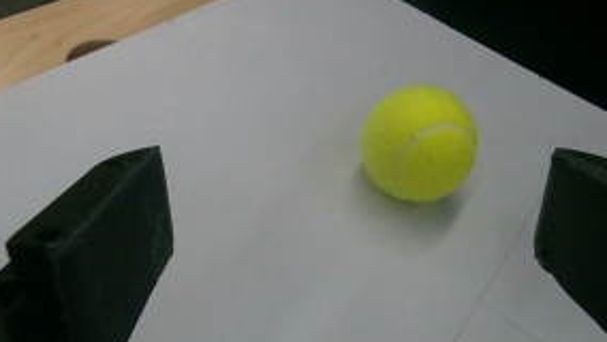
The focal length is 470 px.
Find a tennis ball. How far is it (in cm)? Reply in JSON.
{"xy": [419, 133], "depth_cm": 24.1}
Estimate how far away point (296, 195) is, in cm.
27.4
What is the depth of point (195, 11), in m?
0.376
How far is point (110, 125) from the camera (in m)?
0.282
